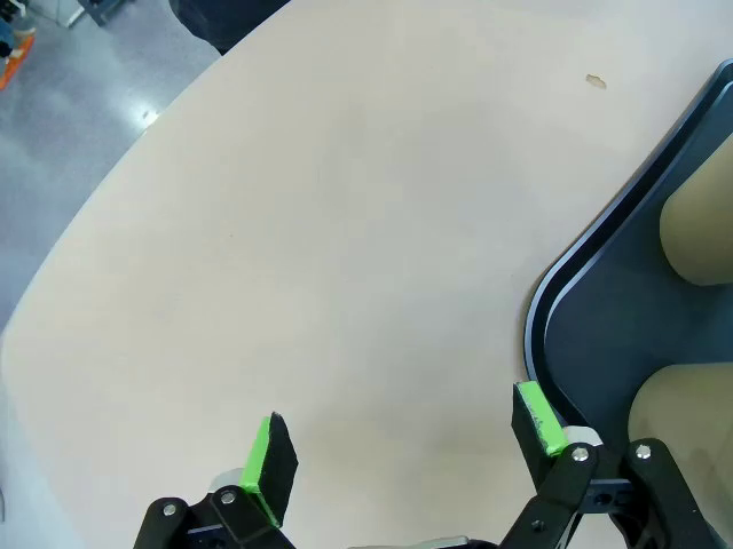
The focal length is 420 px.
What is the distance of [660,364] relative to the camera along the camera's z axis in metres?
0.21

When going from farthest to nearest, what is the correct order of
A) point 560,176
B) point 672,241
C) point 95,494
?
point 95,494 → point 560,176 → point 672,241

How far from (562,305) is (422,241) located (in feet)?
0.31

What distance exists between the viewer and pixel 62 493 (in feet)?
0.93

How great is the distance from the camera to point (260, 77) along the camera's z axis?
29.2 centimetres

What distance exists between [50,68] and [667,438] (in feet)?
9.21

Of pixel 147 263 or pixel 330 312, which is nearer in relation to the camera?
pixel 330 312

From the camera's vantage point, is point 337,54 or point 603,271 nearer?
point 603,271

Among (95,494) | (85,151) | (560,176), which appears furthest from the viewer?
(85,151)

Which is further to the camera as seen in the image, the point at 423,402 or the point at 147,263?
the point at 147,263

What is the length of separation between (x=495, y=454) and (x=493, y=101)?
0.746ft

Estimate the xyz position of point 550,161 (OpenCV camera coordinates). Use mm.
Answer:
(116, -74, 240)

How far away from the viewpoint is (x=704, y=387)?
0.14 metres

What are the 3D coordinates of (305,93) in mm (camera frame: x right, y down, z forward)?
(-47, -136, 281)

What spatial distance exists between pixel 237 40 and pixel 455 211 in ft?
1.58

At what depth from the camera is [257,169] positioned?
0.28m

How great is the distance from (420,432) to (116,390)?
239 millimetres

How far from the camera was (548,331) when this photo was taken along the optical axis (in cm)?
22.5

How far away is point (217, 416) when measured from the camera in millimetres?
260

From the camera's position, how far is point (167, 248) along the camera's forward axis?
286mm

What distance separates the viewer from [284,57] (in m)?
0.29

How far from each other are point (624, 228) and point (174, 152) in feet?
1.09

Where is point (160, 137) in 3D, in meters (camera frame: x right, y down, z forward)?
(-0.176, -0.118, 0.304)
